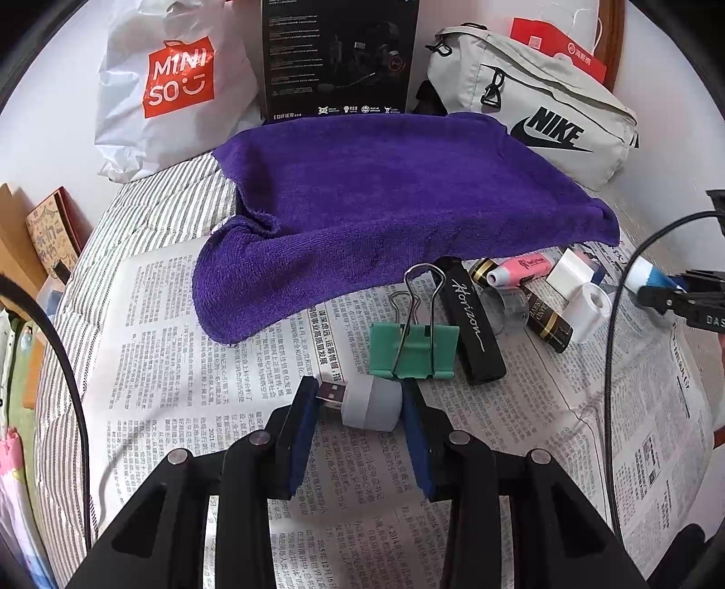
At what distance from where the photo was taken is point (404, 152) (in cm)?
26.4

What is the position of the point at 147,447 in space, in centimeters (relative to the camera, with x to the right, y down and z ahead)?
(-10.5, 6.6, 9.8)

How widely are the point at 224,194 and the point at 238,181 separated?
7.6 cm

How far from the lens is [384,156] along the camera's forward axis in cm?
25.3

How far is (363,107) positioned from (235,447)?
0.435 m

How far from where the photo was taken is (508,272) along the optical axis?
5.52 inches

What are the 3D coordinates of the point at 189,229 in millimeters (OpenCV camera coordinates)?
(-141, -71, 193)

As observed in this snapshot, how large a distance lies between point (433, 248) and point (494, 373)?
7.7 cm

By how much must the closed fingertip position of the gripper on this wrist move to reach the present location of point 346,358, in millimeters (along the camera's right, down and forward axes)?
(-6, -13, 5)

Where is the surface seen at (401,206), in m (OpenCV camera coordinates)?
(0.033, -0.083, 0.200)

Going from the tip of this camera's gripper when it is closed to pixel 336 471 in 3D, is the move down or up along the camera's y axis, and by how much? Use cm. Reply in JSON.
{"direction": "down", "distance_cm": 3.1}

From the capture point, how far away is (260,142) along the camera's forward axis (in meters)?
0.230

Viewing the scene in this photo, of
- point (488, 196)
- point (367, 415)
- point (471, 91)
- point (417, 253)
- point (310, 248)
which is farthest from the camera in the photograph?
point (471, 91)

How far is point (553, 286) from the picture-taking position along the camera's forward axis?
0.168 meters

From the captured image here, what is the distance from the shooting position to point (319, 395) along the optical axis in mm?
112

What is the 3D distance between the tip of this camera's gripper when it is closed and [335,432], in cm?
2.6

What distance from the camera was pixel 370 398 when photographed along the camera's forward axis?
0.104 m

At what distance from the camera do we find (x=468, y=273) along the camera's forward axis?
166 mm

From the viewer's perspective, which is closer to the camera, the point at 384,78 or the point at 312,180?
the point at 312,180

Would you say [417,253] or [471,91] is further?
[471,91]

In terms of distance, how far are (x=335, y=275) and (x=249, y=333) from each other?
0.055m

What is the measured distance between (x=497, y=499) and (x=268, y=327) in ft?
0.426

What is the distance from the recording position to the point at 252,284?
126 millimetres

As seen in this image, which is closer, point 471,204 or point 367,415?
point 367,415

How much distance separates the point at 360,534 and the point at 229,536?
0.068 metres

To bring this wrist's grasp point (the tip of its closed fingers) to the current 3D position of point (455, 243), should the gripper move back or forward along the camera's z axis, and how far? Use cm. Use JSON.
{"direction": "forward", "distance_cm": 2.6}

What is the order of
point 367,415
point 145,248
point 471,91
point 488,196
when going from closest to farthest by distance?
1. point 367,415
2. point 145,248
3. point 488,196
4. point 471,91
